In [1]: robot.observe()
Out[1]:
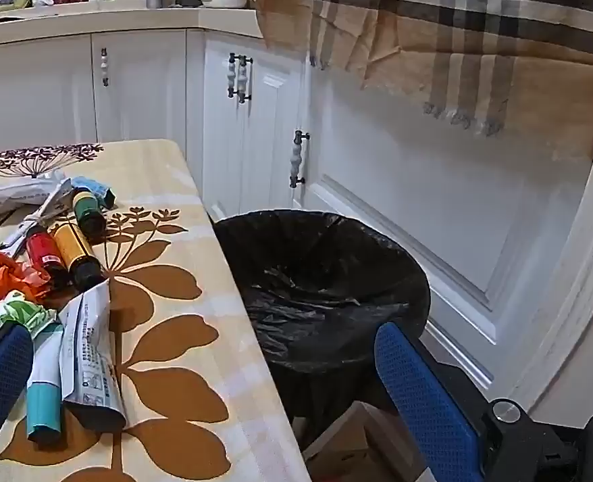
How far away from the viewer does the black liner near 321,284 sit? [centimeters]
roughly 57.2 cm
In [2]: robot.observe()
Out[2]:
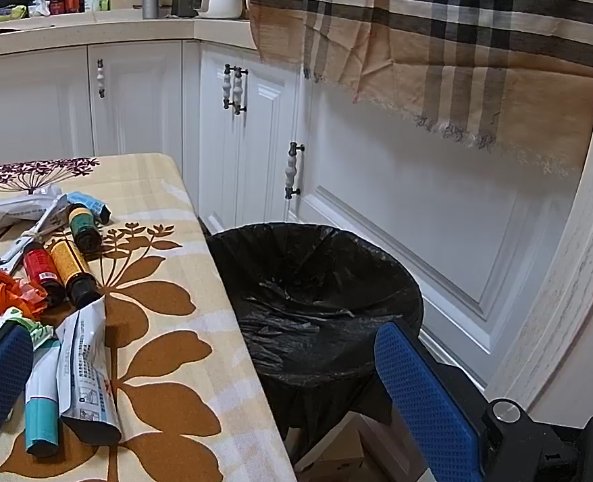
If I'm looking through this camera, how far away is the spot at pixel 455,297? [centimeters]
roughly 54.4 cm
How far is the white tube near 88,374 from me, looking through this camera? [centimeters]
roughly 18.4 cm
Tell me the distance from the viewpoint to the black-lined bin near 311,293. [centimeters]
roughly 57.6 cm
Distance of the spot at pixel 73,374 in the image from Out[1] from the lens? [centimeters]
roughly 16.3 cm
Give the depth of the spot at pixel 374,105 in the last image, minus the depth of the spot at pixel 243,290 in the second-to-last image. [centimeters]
9.2 cm
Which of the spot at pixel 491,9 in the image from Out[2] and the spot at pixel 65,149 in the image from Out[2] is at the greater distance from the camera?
the spot at pixel 65,149 in the image from Out[2]
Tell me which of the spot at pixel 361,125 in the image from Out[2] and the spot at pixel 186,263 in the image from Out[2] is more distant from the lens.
the spot at pixel 361,125 in the image from Out[2]
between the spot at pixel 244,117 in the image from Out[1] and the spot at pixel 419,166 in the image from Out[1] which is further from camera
the spot at pixel 244,117 in the image from Out[1]
